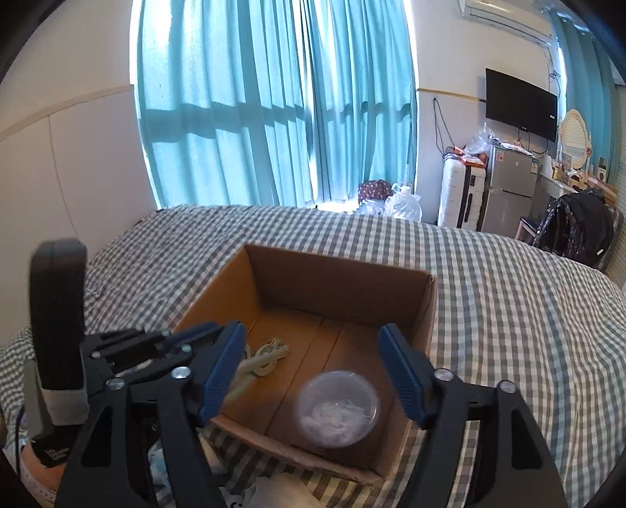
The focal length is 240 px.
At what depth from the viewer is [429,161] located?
1707mm

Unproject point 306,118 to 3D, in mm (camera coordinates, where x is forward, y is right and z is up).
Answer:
(1842, -52, 1259)

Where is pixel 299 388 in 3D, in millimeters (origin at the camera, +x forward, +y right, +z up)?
(246, -16, -143)

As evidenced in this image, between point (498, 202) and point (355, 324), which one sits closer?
point (355, 324)

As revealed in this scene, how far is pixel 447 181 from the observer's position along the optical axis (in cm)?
142.8

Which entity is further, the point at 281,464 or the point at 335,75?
the point at 335,75

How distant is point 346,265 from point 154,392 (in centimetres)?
21.4

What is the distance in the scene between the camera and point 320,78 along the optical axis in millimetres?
1663

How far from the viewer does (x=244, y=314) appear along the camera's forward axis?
0.995 ft

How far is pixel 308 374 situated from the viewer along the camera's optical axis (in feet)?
0.851

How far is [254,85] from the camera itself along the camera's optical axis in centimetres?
109.3

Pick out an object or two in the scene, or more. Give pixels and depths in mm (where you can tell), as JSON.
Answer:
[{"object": "cord", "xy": [266, 358]}, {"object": "box", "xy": [423, 313]}, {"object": "tub", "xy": [337, 408], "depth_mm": 153}]

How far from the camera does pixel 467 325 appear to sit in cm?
26.0

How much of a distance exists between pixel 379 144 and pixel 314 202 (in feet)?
2.741

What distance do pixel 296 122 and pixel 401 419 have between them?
2007 mm

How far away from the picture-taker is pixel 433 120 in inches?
59.26

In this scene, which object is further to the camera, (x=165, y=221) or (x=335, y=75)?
(x=335, y=75)

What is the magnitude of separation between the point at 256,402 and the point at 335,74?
2287mm
